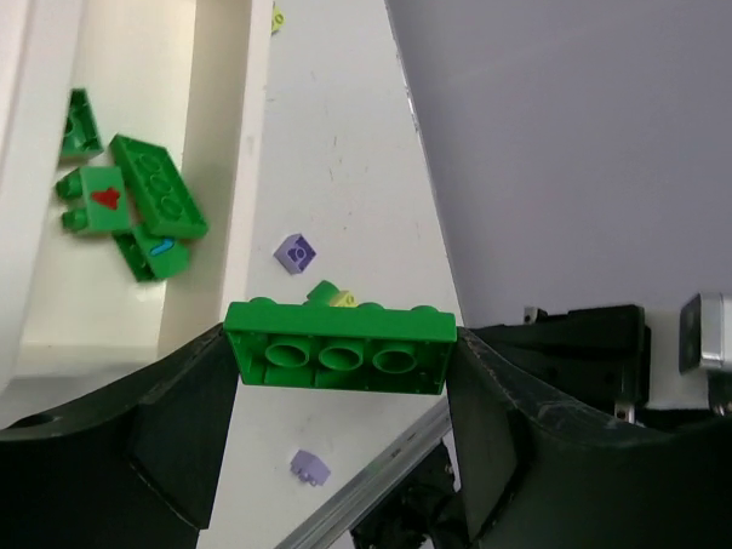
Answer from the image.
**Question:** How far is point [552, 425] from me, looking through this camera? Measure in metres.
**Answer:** 0.072 m

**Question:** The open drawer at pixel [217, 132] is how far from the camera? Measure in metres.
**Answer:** 0.267 m

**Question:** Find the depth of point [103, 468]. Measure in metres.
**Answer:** 0.069 m

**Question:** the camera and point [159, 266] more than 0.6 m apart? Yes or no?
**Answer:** no

